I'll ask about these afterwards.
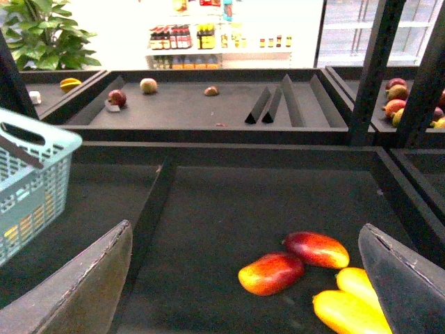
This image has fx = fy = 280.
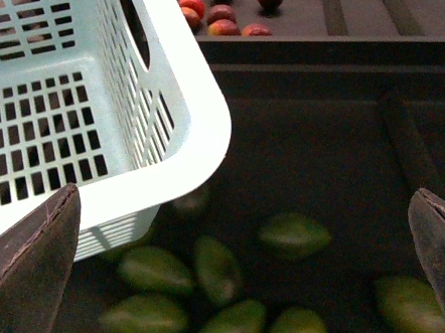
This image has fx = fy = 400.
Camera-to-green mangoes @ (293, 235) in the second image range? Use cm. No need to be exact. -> 49 cm
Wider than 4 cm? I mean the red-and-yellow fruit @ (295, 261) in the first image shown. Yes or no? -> yes
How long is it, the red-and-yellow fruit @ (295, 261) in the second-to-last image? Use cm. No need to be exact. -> 11 cm
